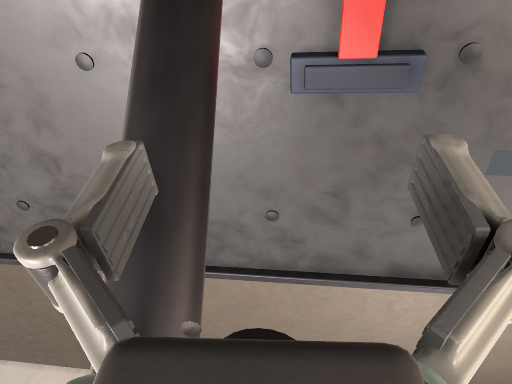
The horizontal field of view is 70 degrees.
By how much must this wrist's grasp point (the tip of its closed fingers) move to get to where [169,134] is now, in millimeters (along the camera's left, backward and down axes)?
(56, -66, -21)

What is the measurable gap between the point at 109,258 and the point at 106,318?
0.107ft

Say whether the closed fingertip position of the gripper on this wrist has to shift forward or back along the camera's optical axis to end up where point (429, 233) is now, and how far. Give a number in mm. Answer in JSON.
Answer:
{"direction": "back", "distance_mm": 18}

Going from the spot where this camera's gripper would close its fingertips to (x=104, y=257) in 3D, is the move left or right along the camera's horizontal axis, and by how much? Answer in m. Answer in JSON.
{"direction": "left", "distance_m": 0.053}

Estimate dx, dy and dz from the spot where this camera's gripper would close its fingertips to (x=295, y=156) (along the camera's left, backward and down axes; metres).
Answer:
(-0.060, -0.502, -0.051)

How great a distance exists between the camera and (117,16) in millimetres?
520

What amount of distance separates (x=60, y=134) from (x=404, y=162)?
24.22 inches

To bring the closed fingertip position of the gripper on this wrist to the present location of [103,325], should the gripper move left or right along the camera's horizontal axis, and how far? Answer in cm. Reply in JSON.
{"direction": "left", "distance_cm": 4.1}

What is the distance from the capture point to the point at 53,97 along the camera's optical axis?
0.62 meters

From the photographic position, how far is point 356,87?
511mm

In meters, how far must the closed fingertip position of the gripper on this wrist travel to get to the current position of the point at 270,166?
0.53

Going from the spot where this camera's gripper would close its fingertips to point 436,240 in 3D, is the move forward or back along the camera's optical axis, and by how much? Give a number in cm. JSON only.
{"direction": "back", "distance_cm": 2.3}

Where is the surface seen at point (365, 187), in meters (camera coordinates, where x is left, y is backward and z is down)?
(-0.198, -0.662, -0.008)

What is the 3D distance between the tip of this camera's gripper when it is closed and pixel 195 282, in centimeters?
9.3

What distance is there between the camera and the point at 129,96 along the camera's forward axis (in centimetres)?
22.3

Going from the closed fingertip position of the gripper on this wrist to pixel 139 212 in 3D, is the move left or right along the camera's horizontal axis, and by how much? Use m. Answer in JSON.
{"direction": "left", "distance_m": 0.050}

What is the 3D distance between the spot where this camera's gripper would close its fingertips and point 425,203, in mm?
52

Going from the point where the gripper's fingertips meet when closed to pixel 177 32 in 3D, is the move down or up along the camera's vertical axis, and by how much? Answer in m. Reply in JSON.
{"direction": "up", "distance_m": 0.085}

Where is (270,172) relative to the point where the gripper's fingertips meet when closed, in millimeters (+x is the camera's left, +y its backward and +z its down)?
(-18, -532, -25)

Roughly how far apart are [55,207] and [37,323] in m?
2.97
